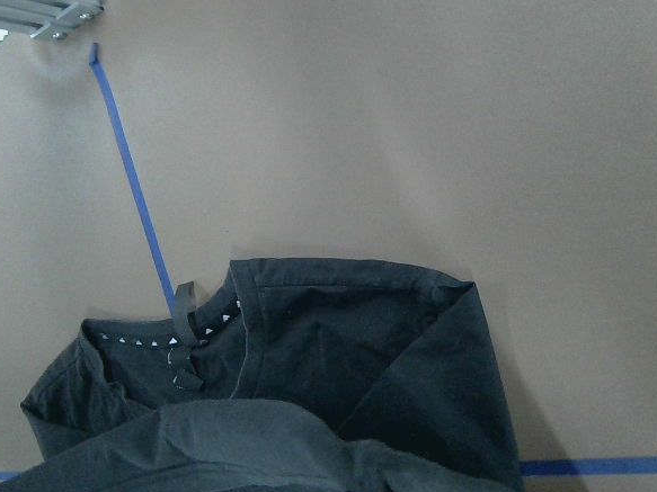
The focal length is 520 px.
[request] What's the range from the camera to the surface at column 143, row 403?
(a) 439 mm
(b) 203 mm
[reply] (a)
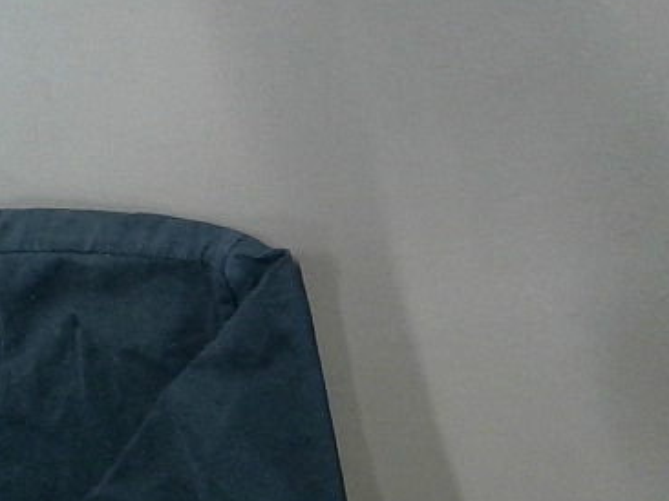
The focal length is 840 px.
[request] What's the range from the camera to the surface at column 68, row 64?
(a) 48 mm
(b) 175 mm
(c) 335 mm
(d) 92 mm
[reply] (c)
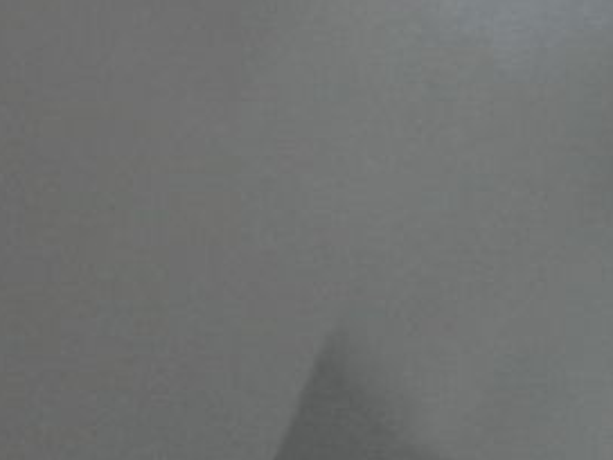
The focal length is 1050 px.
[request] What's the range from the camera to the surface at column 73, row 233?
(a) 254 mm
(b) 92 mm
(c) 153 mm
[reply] (a)
